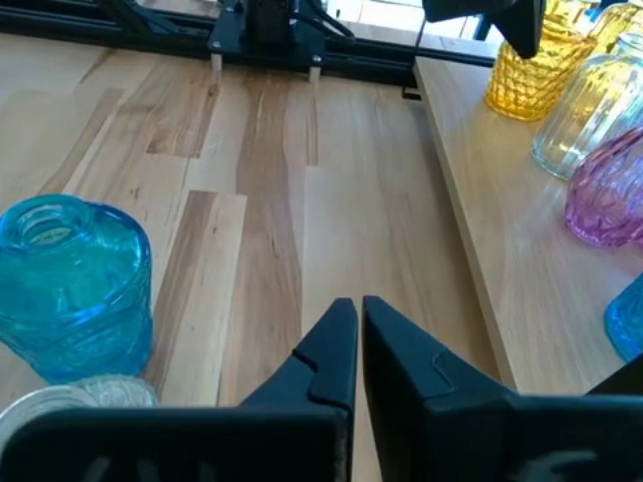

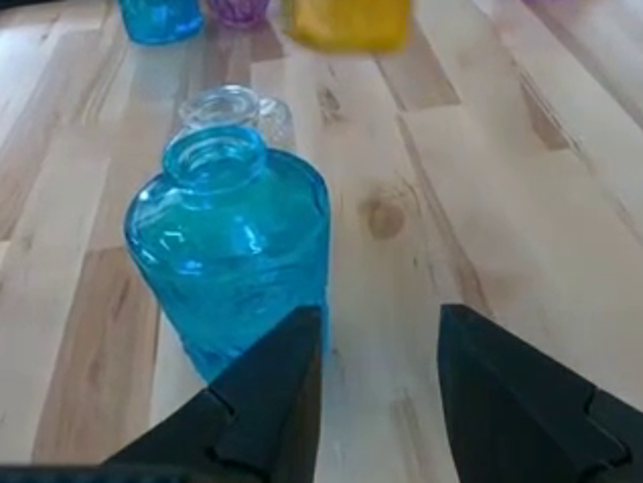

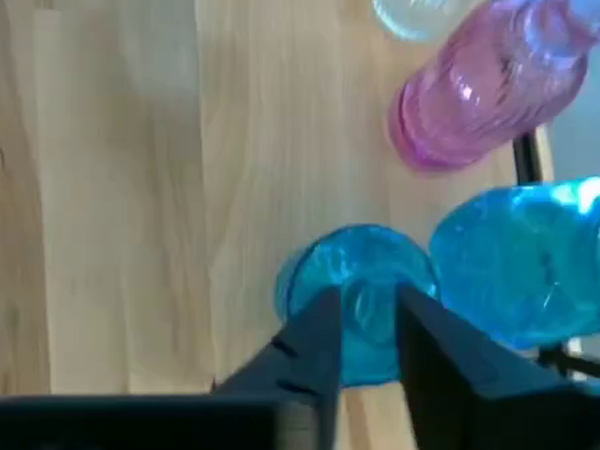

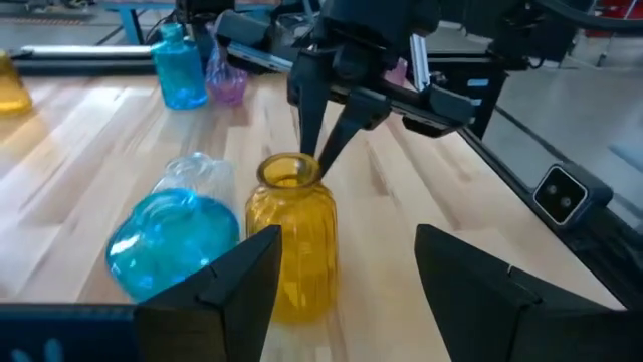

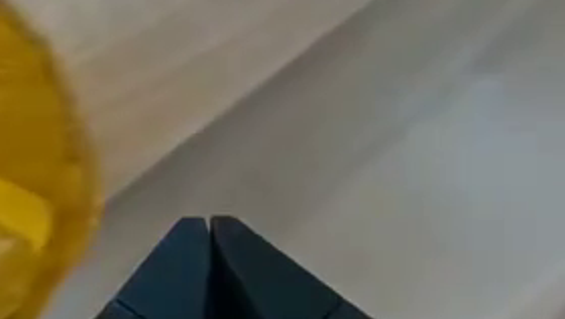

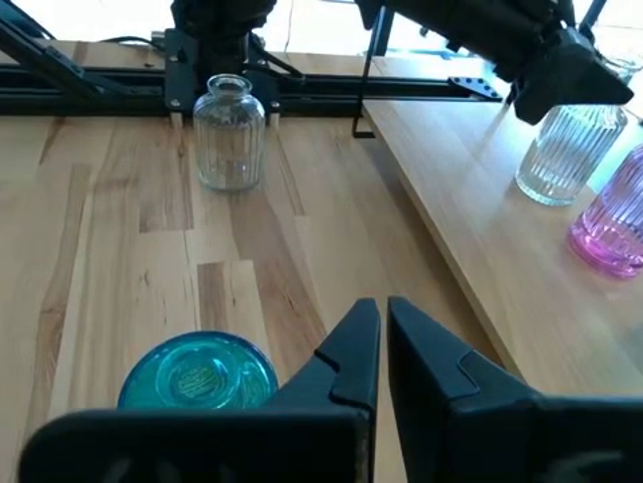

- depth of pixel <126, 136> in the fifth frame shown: 7 in
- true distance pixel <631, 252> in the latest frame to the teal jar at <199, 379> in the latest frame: 13 in
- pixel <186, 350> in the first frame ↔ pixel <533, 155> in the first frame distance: 12 in
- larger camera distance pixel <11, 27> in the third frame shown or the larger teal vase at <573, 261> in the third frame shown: pixel <11, 27> in the third frame shown
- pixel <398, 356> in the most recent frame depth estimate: 3 in
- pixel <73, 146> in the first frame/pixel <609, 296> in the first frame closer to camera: pixel <609, 296> in the first frame
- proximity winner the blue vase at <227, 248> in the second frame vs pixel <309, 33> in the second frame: the blue vase at <227, 248> in the second frame
